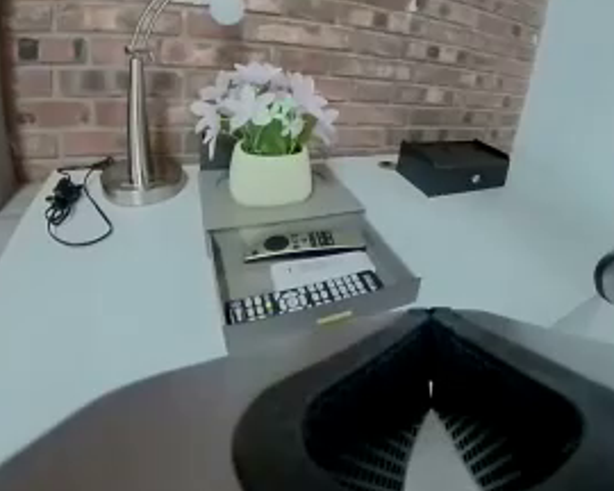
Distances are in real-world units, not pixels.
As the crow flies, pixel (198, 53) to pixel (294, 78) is 30.9 cm.
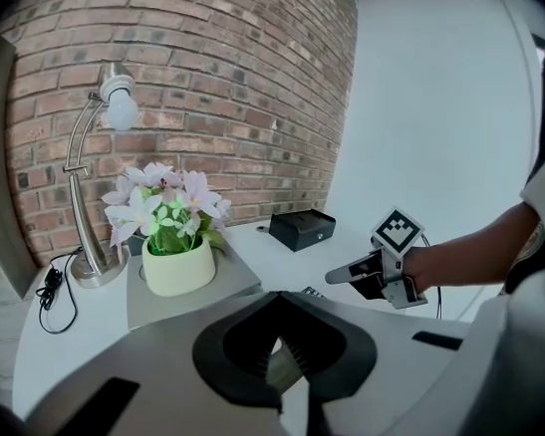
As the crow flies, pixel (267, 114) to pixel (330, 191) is 64.8 cm.
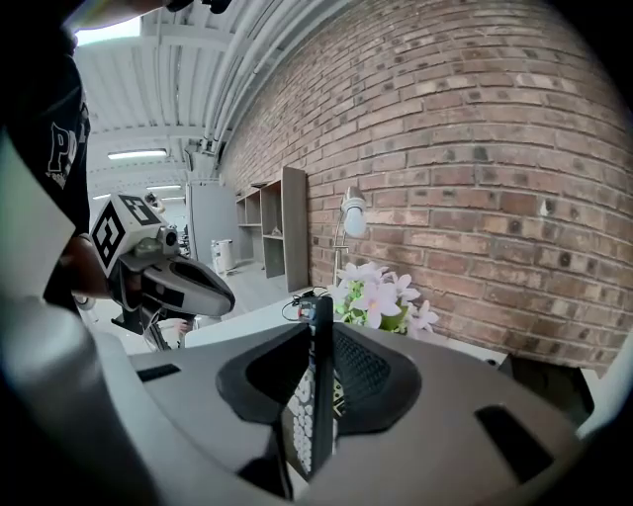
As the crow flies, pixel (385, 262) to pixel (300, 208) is 46.4 cm.
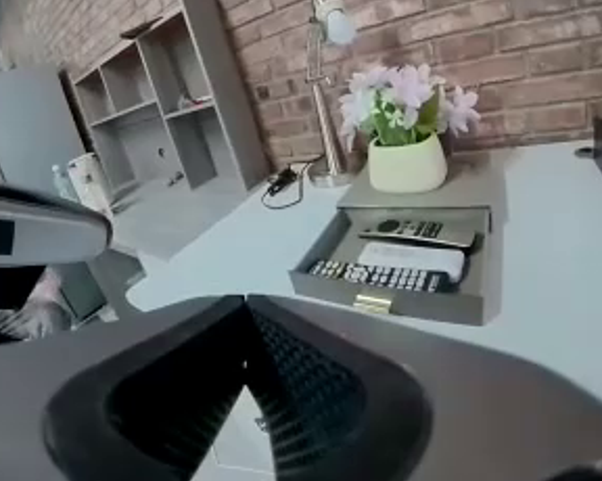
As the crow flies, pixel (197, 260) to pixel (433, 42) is 66.4 cm.
